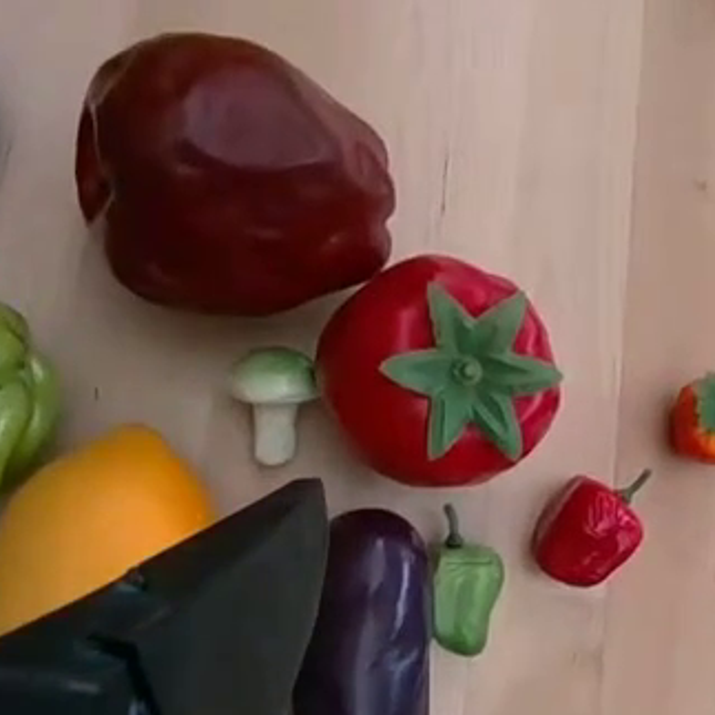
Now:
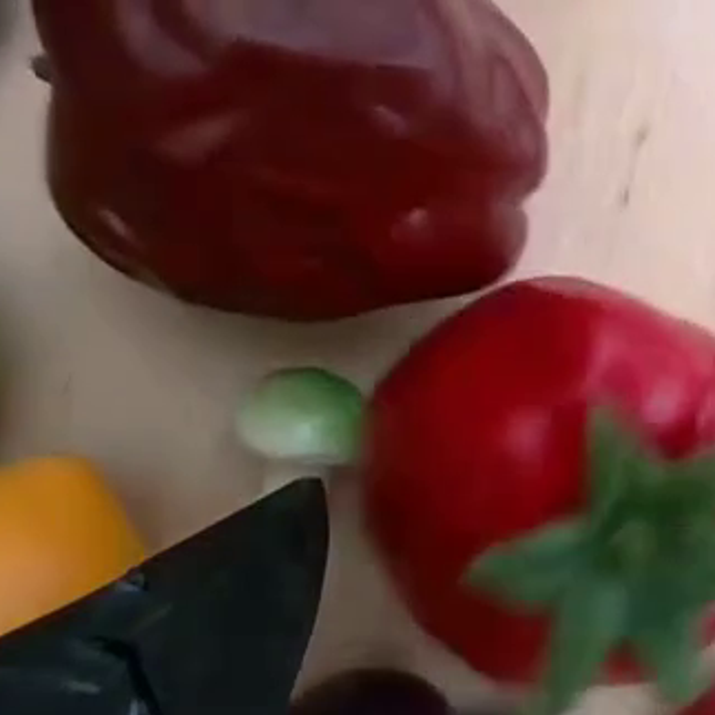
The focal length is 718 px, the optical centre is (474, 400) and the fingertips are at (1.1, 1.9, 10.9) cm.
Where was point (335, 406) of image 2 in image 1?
[294, 367]
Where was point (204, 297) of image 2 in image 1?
[216, 310]
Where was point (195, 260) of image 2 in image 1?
[210, 287]
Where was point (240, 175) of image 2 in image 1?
[233, 232]
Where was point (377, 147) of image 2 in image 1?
[306, 206]
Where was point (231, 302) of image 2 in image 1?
[230, 310]
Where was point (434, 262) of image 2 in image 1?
[344, 263]
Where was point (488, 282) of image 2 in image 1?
[374, 271]
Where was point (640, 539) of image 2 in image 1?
[471, 367]
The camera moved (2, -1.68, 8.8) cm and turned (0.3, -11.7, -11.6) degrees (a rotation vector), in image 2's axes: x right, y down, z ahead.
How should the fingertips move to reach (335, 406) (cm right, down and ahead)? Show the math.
Same point in image 1: (294, 367)
Lens distortion: small
Corrected for the turn = (294, 367) rotated by (-0.3, 11.7, 11.6) degrees = (453, 352)
Shift in x = 453 - 335 = 118 px
Pixels from centre = 453 - 474 = -21 px
Depth = (focal length * move right - pixels from centre * move ahead) / shift = (718 * 2 - (-21) * 8.8) / 118 = (1436 - (-184.8)) / 118 = 1620.8 / 118 = 13.7 cm
Right of the camera = (x - centre x) * depth / focal length = (335 - 474) * 13.7 / 718 = -2.7 cm
Down from the camera = (y - centre y) * depth / focal length = (406 - 400) * 13.7 / 718 = 0.1 cm
From the fingertips = (right, down, depth) - fingertips = (-2.7, 0.1, 13.7) - (1.1, 1.9, 10.9) = (-3.8, -1.8, 2.8) cm
Would closing now pinch that exact spot? no
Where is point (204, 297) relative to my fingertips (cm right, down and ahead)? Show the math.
Same point in image 1: (216, 310)
Lens distortion: small
Corrected for the turn = (216, 310) rotated by (-0.3, 11.7, 11.6) degrees = (393, 285)
Shift in x = 393 - 204 = 189 px
Pixels from centre = 393 - 474 = -81 px
Depth = (focal length * move right - pixels from centre * move ahead) / shift = (718 * 2 - (-81) * 8.8) / 189 = (1436 - (-712.8)) / 189 = 2148.8 / 189 = 11.4 cm
Right of the camera = (x - centre x) * depth / focal length = (204 - 474) * 11.4 / 718 = -4.3 cm
Down from the camera = (y - centre y) * depth / focal length = (297 - 400) * 11.4 / 718 = -1.6 cm
From the fingertips = (right, down, depth) - fingertips = (-4.3, -1.6, 11.4) - (1.1, 1.9, 10.9) = (-5.4, -3.5, 0.5) cm
Would closing now pinch that exact spot? no
